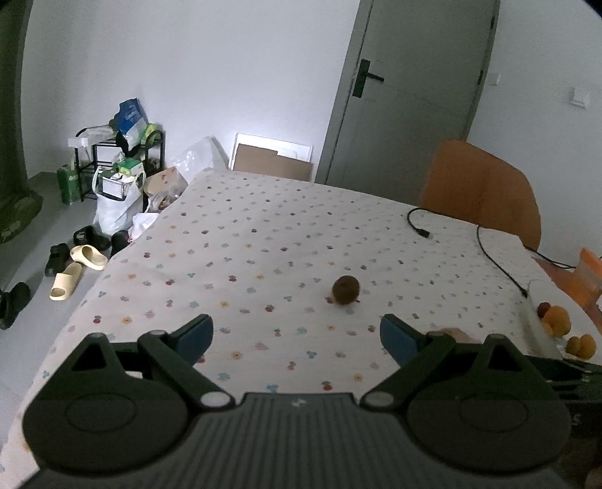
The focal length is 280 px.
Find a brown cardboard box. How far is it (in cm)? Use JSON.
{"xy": [254, 160], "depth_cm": 152.1}
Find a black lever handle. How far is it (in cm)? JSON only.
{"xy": [364, 65], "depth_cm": 125.6}
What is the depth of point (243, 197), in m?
0.38
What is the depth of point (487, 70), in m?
1.16
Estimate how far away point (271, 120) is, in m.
1.47
